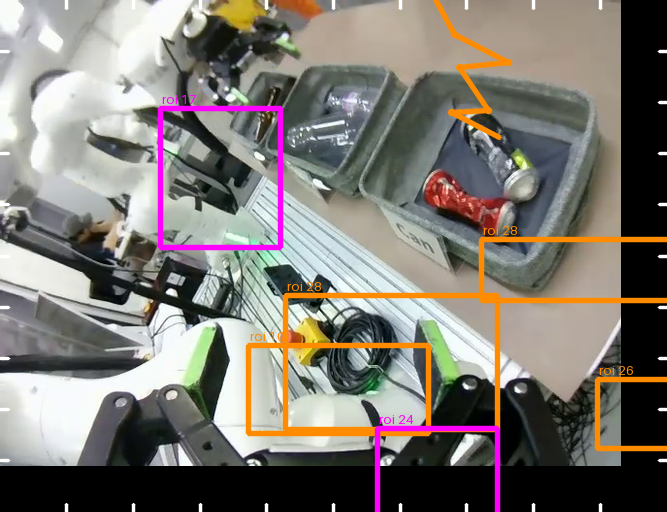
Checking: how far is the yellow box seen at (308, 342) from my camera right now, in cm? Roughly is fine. I'd estimate 70 centimetres.
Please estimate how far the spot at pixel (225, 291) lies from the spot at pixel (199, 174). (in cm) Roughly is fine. 159 centimetres or so.
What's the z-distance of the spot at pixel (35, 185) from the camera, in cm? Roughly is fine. 442 centimetres.
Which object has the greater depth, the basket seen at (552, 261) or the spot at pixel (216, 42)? The spot at pixel (216, 42), it's more distant.
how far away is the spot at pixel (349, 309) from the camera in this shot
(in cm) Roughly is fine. Estimated at 72 centimetres.
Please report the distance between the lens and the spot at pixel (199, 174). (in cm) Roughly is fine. I'd say 243 centimetres.
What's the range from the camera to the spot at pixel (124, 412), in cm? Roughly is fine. I'd estimate 8 centimetres.
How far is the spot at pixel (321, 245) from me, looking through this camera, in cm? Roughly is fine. The camera is 87 centimetres from the spot at pixel (321, 245).
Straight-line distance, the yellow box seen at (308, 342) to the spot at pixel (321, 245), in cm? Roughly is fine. Somewhere around 26 centimetres.
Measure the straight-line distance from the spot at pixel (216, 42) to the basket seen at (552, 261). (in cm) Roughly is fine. I get 52 centimetres.
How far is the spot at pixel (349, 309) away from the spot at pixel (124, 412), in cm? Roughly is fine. 66 centimetres
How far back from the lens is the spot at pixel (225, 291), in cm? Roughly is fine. Around 107 centimetres.
